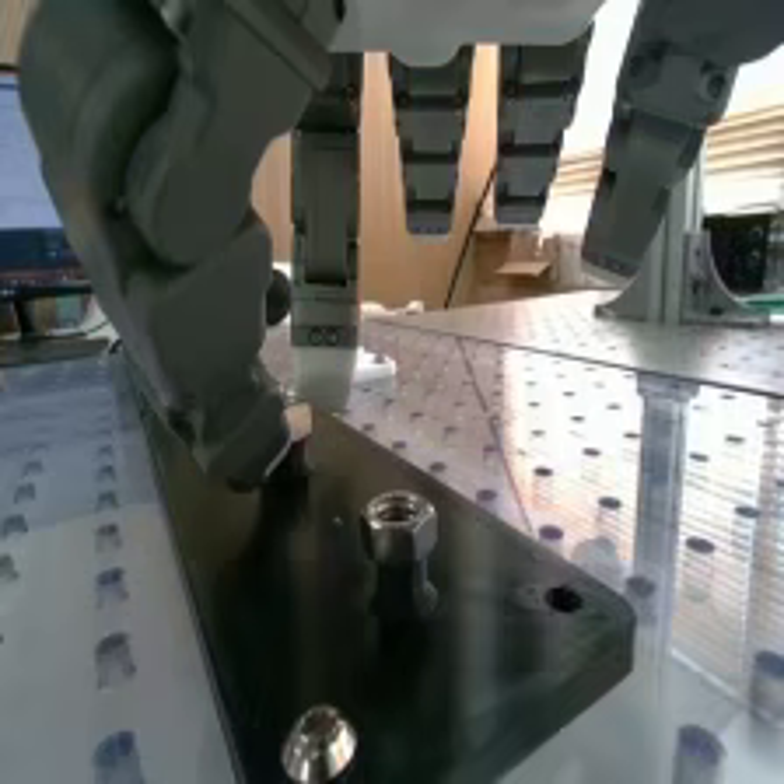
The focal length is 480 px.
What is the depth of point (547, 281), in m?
2.969
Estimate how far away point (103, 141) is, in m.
0.067
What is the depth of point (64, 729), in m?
0.078
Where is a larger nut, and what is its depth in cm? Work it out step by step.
Pixel: (400, 526)
Opposite edges: (365, 528), (435, 528)
Size in pixels = 435 − 365 = 70 px
Actual size ≈ 1.3 cm
Depth = focal length × actual size ÷ size in pixels = 480 × 1.3 ÷ 70 = 8.9 cm
